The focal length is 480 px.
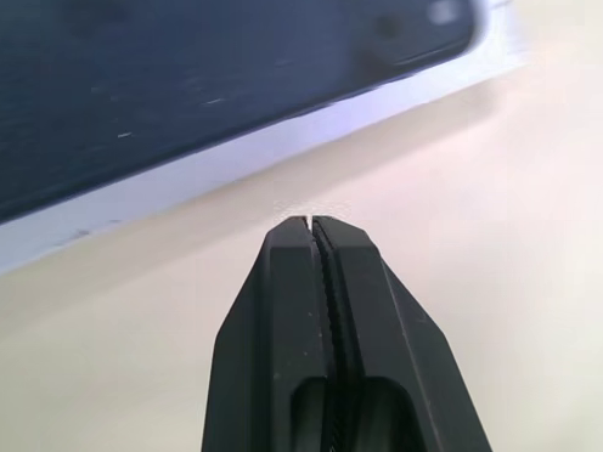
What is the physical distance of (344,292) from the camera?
71 millimetres

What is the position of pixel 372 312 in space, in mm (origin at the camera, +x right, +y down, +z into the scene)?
(10, 12, 68)

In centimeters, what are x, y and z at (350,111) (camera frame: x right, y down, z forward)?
(1.3, -3.0, 12.3)

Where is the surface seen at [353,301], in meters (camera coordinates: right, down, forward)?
(0.007, 0.011, 0.069)

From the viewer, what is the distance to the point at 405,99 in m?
0.131

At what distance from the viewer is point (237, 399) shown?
6.1 centimetres

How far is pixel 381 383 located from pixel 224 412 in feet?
0.065

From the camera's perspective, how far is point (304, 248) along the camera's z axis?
3.11 inches

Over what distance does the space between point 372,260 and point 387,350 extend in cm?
1.7

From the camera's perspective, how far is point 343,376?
64 mm

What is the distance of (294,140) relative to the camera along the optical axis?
0.384ft

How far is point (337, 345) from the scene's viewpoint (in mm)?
67

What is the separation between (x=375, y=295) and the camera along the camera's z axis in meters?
0.071

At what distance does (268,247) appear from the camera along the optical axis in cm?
8.0
